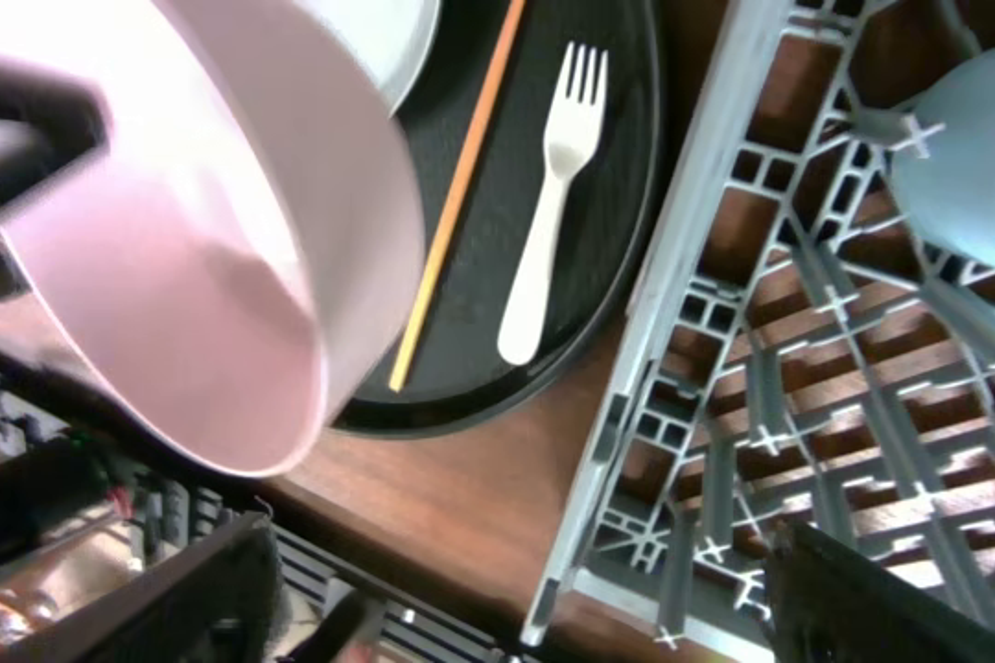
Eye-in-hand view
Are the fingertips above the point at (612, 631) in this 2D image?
yes
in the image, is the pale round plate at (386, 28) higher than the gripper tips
yes
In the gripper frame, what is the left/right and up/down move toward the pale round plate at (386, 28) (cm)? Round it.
7cm to the left, then 8cm up
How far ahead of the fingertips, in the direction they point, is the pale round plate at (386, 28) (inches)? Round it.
10in
